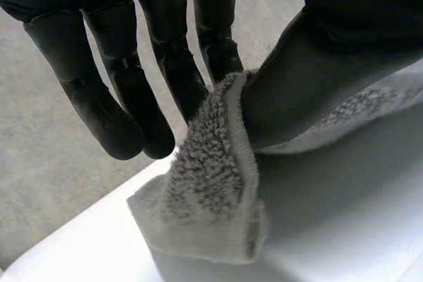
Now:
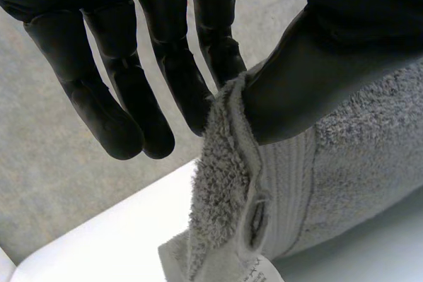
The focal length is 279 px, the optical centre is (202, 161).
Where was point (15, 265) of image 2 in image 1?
[2, 270]
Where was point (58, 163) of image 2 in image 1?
[42, 142]
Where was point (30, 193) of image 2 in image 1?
[11, 181]
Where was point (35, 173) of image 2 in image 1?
[15, 156]
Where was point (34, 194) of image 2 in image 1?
[16, 182]
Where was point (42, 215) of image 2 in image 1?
[30, 207]
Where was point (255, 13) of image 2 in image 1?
out of view
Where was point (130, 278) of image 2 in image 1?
[144, 267]
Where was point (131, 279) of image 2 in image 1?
[145, 269]
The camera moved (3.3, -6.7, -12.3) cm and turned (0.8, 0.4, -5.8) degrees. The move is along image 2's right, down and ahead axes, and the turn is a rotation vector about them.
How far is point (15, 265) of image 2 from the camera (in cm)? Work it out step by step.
Same point in image 1: (2, 270)
Lens distortion: small
With the camera's turn undone = (2, 270) rotated by (-0.8, -0.4, 5.8) degrees = (-12, 254)
Shift in x = -12 - 15 = -27 px
Pixels from centre = -12 - 202 = -214 px
Depth = (focal length * move right - pixels from centre * move ahead) / shift = (279 * 3.3 - (-214) * (-12.3)) / (-27) = (920.7 - 2632.2) / (-27) = -1711.5 / (-27) = 63.4 cm
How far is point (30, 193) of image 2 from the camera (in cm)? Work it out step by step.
Same point in image 1: (11, 181)
Lens distortion: small
With the camera's turn undone = (11, 181) rotated by (-0.8, -0.4, 5.8) degrees = (7, 165)
Shift in y = 165 - 193 = -28 px
Pixels from centre = 165 - 161 = 4 px
Depth = (focal length * move down - pixels from centre * move ahead) / shift = (279 * (-6.7) - 4 * (-12.3)) / (-28) = (-1869.3 - (-49.2)) / (-28) = -1820.1 / (-28) = 65.0 cm
